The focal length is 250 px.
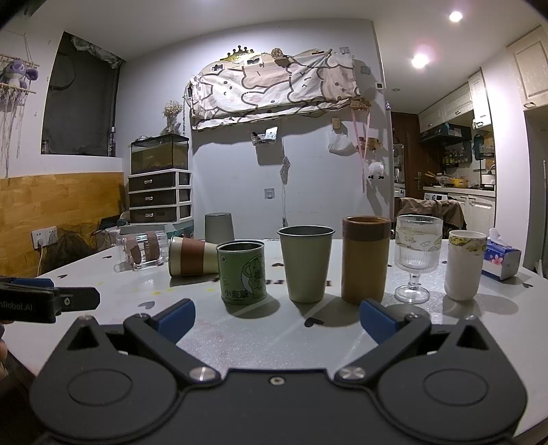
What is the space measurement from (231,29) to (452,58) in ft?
5.553

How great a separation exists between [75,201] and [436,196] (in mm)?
3408

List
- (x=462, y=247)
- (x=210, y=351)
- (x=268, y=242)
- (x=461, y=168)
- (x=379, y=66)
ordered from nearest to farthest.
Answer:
(x=210, y=351)
(x=462, y=247)
(x=268, y=242)
(x=379, y=66)
(x=461, y=168)

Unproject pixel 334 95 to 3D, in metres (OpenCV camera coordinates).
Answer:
(0.290, -0.754, 1.184)

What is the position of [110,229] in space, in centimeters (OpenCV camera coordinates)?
(-98.1, -4.5, 124.3)

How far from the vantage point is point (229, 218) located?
56.6 cm

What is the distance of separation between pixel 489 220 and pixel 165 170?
235.8 cm

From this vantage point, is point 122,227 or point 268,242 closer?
point 268,242

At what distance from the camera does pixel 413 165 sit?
121.50 inches

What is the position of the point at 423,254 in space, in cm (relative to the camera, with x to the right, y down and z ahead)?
(19.9, 2.3, 31.3)

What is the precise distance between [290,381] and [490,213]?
2281 millimetres

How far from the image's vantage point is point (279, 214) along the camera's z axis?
1401mm

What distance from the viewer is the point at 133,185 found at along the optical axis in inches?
49.26

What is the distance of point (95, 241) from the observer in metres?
1.177

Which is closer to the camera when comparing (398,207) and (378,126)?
(378,126)

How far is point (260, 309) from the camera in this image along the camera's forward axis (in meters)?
0.351

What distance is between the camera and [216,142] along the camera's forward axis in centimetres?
136.5

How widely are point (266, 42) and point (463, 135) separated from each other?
8.294 feet

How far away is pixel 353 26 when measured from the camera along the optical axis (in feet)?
3.593

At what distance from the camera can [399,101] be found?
2.507 metres

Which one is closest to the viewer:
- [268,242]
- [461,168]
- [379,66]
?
[268,242]

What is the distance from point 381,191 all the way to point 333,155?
1.057 ft

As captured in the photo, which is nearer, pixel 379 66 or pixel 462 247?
pixel 462 247
